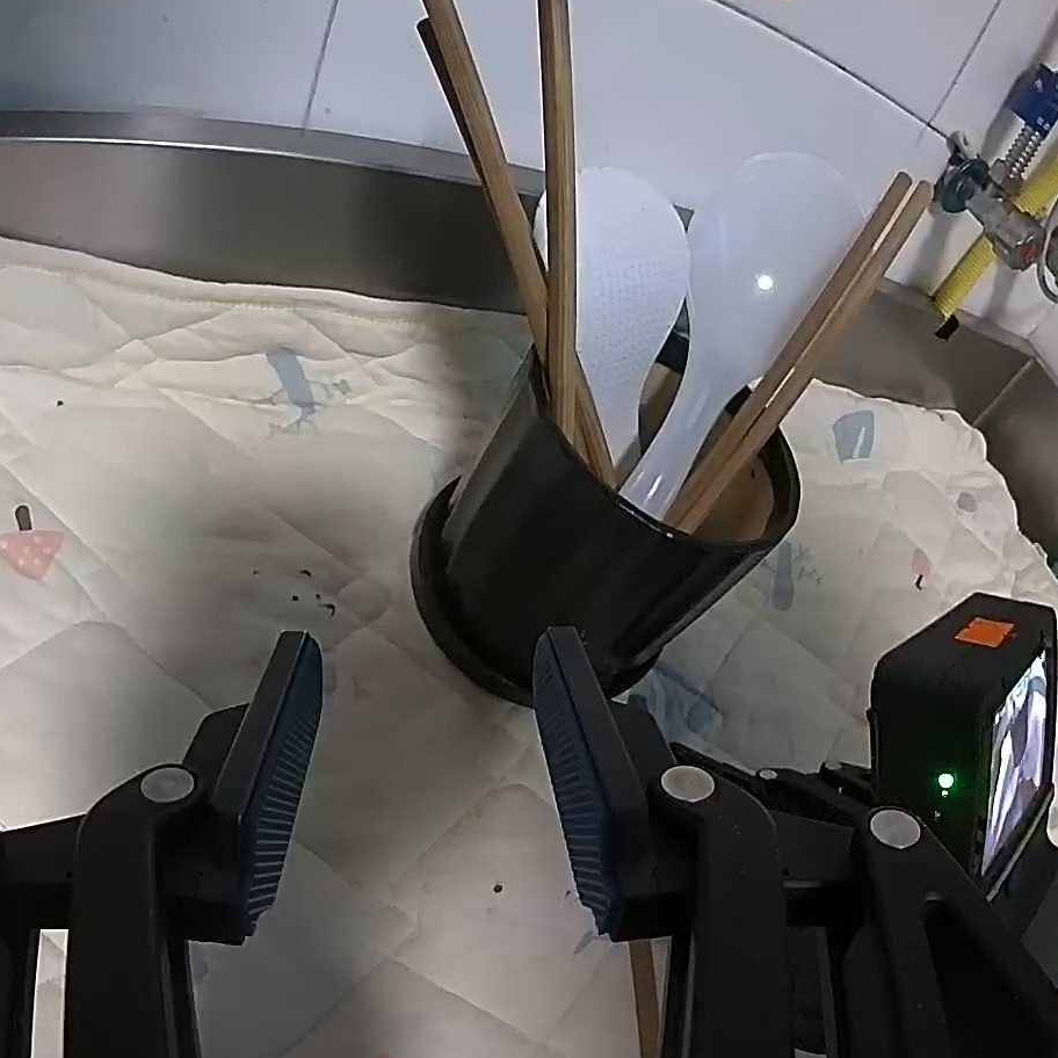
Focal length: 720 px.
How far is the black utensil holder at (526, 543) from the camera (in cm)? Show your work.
True size ~ 9.0 cm
Edge pixels: (478, 458), (704, 610)
Size in the image = sqrt((704 - 478)**2 + (610 - 458)**2) = 272 px
Depth = focal length * true size / size in the image = 720 * 9.0 / 272 = 23.8 cm
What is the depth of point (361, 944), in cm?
18.7
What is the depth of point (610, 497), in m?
0.189
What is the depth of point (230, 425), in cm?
30.3
